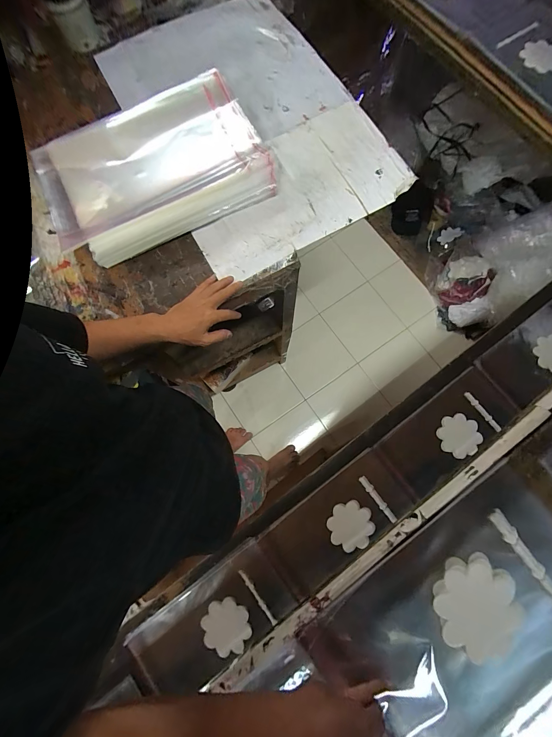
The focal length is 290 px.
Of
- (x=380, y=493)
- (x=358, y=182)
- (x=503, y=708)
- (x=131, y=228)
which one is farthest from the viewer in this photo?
(x=380, y=493)

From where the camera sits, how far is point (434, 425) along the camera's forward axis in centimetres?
84.3

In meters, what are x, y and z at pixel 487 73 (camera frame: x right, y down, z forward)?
(0.630, -0.880, 0.867)

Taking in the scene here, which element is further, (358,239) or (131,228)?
(358,239)

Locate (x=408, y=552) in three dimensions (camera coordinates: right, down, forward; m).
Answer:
(0.194, 0.269, 0.425)

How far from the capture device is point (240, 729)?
292mm

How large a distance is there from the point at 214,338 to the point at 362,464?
55.4 cm

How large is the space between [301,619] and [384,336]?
1.222 meters

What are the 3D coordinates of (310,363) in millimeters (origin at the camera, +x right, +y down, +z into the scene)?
(168, -26, 1401)

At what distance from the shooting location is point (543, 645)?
0.392m

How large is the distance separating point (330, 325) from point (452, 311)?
0.596 meters

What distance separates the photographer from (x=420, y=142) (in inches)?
63.35

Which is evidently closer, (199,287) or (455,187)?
(199,287)

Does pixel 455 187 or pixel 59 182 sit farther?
pixel 455 187

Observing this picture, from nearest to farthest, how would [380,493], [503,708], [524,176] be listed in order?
[503,708] → [380,493] → [524,176]

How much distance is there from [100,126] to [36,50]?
1.405 meters

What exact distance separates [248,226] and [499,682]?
820 millimetres

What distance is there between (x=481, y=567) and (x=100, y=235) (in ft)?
2.766

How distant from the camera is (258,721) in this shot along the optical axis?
0.301 metres

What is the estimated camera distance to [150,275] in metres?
0.583

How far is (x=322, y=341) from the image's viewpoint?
4.646 ft

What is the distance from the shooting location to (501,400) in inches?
33.86

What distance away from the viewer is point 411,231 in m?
1.536
